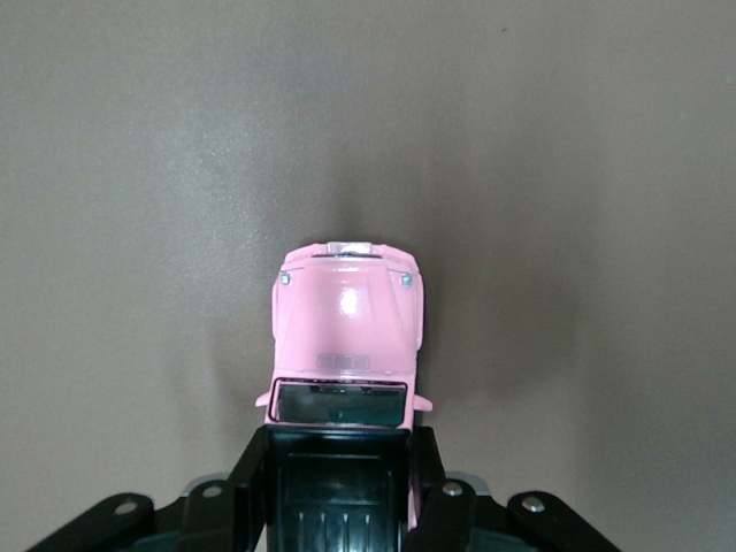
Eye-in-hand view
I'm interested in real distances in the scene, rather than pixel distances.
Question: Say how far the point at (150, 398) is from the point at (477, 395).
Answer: The vector from the point at (150, 398) to the point at (477, 395) has a length of 13.1 cm.

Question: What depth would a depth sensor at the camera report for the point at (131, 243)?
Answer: The point at (131, 243) appears at a camera distance of 16.5 cm.

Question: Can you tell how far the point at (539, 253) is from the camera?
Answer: The z-distance from the camera to the point at (539, 253) is 17.7 cm.

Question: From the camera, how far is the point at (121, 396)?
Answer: The range from the camera to the point at (121, 396) is 17.3 cm.

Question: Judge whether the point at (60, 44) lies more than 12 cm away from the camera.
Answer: Yes

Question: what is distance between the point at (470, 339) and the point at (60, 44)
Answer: The distance separating the point at (470, 339) and the point at (60, 44) is roughly 18.5 cm.

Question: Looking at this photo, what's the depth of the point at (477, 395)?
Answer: The point at (477, 395) has a depth from the camera of 18.3 cm.

